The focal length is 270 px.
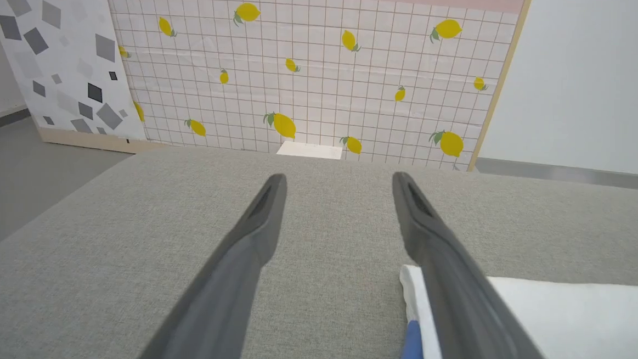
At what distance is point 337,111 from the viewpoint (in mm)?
919

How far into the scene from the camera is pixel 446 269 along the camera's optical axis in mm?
79

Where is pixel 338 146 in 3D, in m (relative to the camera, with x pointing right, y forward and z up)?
(0.073, 0.992, 0.123)

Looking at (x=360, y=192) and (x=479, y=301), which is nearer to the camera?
(x=479, y=301)

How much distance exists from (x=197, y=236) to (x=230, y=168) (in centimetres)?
15.2

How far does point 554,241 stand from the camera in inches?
12.02

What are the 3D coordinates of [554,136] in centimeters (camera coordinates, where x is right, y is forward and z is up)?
(94.1, 100.5, 16.8)

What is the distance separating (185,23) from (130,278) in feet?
2.820

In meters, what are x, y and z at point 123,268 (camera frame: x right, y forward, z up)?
(-0.190, 0.268, -0.086)

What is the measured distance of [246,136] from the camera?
1.033 metres

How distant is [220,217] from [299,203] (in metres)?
0.098

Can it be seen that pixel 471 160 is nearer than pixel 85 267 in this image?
No

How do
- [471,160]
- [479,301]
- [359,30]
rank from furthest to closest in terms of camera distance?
1. [471,160]
2. [359,30]
3. [479,301]

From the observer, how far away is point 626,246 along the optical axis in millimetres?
301

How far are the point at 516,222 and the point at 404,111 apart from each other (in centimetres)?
61.9

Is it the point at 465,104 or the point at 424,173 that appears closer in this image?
the point at 424,173

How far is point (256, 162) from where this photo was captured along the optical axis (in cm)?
45.2

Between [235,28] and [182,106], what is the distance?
1.209 ft

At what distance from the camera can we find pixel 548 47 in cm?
84.4

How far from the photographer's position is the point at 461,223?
1.076 ft

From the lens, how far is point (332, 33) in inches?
30.88

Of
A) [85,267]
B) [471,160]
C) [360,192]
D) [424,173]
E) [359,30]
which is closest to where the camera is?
[85,267]

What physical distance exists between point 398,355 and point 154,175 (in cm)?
40.3
